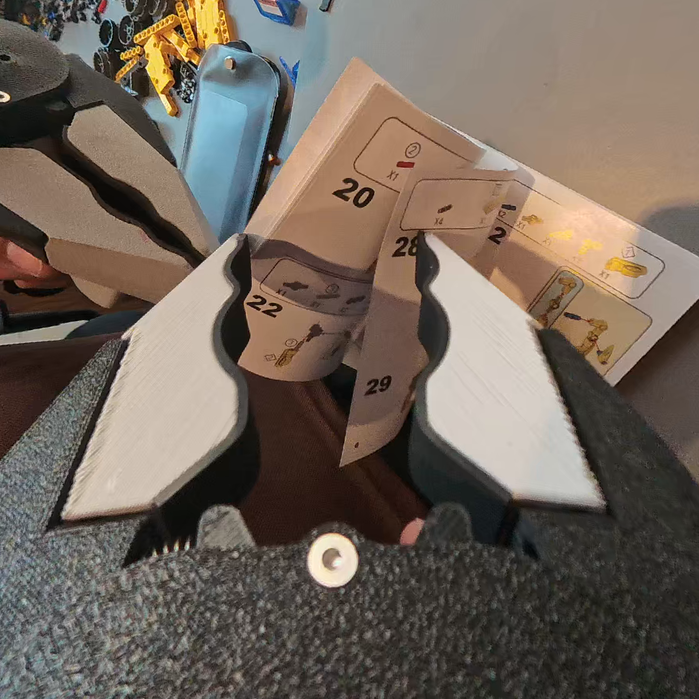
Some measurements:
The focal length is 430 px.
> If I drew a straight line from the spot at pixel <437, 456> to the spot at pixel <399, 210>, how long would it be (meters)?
I get 0.089 m.
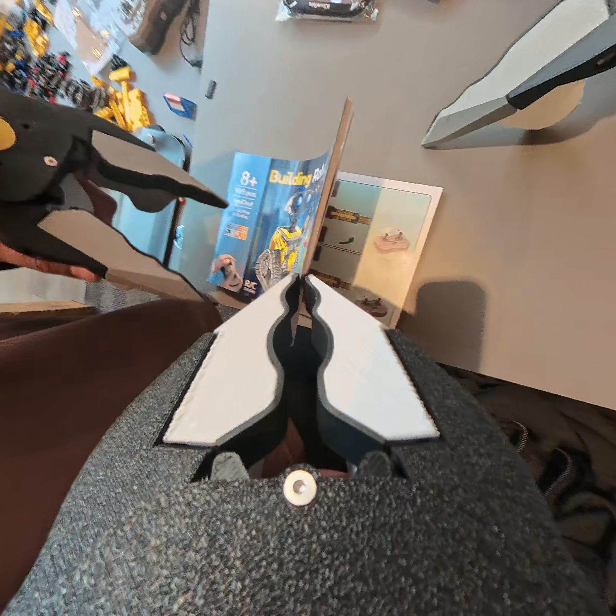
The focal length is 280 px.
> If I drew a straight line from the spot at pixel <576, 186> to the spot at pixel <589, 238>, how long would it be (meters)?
I get 0.034 m.
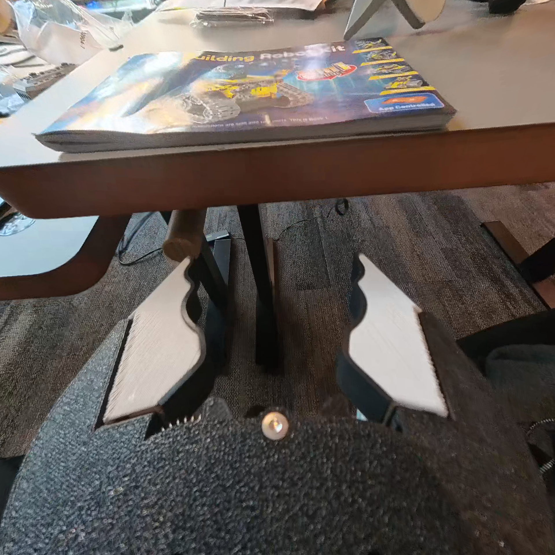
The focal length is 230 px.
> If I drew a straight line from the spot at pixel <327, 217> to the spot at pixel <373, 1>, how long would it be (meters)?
I get 1.013 m.
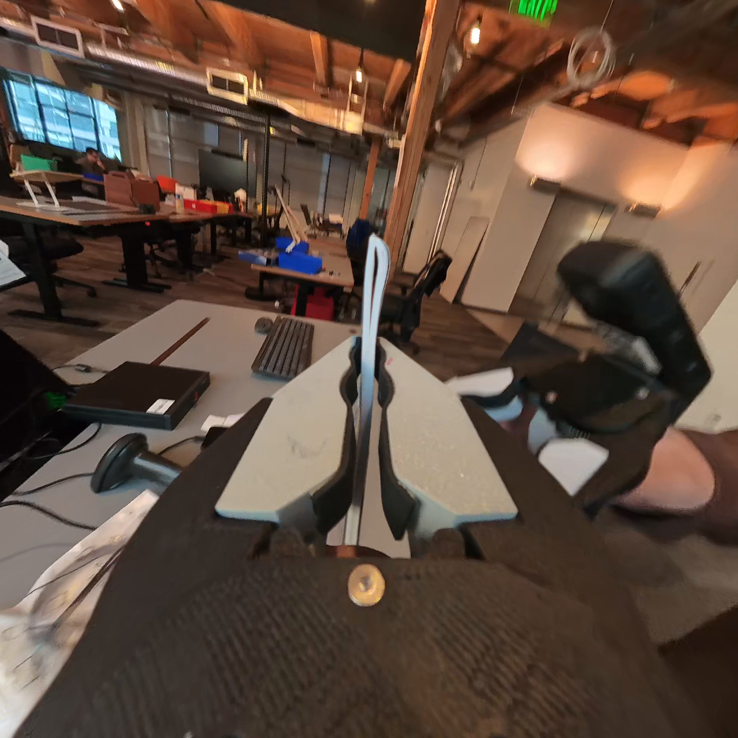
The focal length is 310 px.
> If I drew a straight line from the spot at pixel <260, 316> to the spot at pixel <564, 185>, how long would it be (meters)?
I get 5.790 m.
